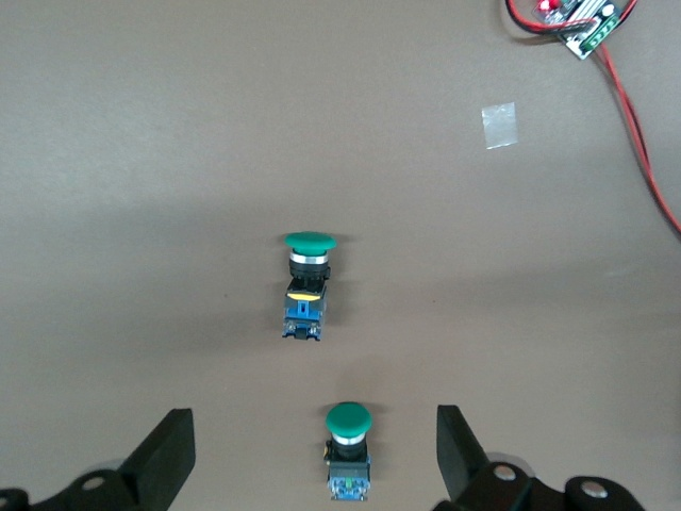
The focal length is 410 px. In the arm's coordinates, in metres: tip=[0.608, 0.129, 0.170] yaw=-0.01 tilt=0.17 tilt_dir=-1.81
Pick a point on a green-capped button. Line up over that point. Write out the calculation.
Green-capped button: pixel (348, 419)
Going straight down, the gripper lands at: (339, 282)
Offset right in the picture ~ 0.007 m
Offset up in the picture ~ -0.114 m
Picture right, in the arm's axes = (cos(yaw), sin(yaw)) = (cos(-0.01), sin(-0.01)) = (1.000, -0.010)
Picture up, in the arm's axes = (-sin(yaw), cos(yaw)) = (0.010, 1.000)
Move = offset right * picture right + offset up * picture up = 0.007 * (1.000, -0.010) + (-0.114) * (0.010, 1.000) = (0.006, -0.114) m
New position = tip + move = (0.608, 0.129) + (0.006, -0.114) = (0.614, 0.015) m
Distance to move = sqrt(0.006**2 + (-0.114)**2) = 0.114 m
Lined up to begin with (within 0.02 m)? 0.114 >= 0.02, so no
